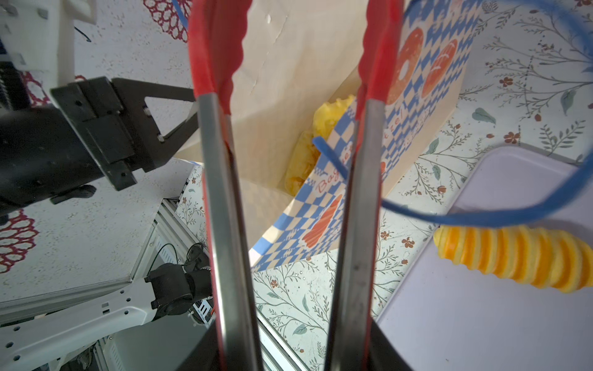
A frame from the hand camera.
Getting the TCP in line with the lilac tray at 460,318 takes 234 millimeters to the right and 205 millimeters down.
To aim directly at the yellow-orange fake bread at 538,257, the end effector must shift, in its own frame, down.
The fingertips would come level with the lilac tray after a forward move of 113 millimeters.
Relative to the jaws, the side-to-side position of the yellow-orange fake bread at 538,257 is 280 millimeters to the right.
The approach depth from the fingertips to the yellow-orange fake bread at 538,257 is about 109 millimeters.
